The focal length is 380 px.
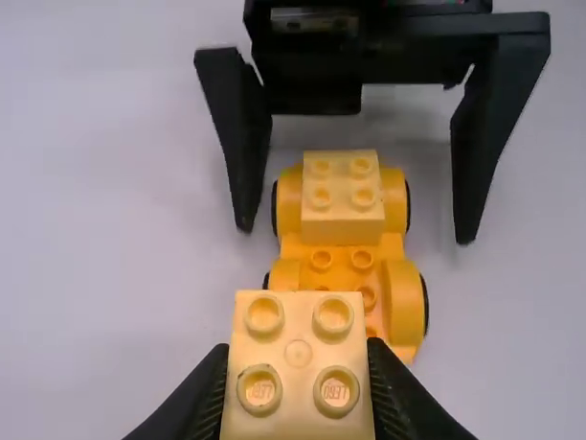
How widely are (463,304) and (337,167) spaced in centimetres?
8.0

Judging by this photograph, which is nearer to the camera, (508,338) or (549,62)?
(508,338)

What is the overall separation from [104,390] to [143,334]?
0.025 metres

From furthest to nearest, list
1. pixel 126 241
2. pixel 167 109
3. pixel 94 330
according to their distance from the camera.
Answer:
pixel 167 109, pixel 126 241, pixel 94 330

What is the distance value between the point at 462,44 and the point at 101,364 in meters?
0.196

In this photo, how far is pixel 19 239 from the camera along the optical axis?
0.650 ft

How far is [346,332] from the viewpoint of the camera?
0.085 metres

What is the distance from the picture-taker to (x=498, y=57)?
0.138 meters

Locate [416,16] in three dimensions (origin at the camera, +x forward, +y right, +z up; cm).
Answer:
(14.4, 4.8, 7.8)

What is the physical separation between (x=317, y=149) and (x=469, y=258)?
10.2cm

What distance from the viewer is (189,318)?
16.5cm

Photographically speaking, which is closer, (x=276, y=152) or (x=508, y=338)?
(x=508, y=338)

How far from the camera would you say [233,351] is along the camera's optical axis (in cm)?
8.5

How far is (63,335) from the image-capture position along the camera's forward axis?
165mm

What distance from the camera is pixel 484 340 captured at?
0.150 m

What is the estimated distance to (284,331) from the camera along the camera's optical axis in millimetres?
87

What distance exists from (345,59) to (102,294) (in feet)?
0.514

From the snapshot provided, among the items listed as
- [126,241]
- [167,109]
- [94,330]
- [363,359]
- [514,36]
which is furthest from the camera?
[167,109]

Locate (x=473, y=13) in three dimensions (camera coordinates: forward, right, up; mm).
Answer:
(141, 68, 78)

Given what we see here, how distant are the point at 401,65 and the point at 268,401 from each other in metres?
0.149

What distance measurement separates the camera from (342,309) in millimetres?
90

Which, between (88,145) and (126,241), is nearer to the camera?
(126,241)

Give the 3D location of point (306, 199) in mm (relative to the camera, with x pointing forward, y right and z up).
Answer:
(149, 6, 8)
